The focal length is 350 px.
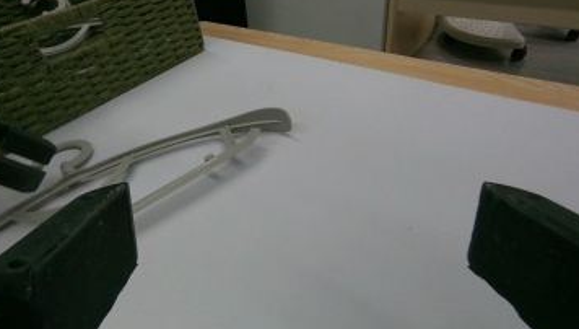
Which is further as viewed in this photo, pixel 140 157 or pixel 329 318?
pixel 140 157

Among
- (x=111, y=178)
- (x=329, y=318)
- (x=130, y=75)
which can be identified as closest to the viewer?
(x=329, y=318)

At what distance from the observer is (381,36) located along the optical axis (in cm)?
151.2

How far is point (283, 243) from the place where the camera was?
0.875ft

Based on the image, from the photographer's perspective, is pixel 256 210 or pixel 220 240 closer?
pixel 220 240

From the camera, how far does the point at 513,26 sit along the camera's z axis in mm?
1721

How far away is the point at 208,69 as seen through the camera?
51.5 centimetres

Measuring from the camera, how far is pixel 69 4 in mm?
578

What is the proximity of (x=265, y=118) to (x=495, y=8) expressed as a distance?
4.098 ft

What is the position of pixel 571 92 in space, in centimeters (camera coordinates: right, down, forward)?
(31.4, -8.1, 41.2)

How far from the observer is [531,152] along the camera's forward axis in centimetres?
32.1

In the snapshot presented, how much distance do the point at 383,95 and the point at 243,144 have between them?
0.578 feet

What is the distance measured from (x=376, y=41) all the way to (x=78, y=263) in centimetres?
161.8

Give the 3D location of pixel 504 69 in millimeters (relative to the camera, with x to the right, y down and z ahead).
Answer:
(951, -421, 1621)

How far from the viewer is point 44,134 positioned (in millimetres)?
415

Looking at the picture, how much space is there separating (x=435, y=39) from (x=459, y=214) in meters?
1.897

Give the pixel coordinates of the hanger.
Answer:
(194,149)

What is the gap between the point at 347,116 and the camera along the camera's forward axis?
1.278ft
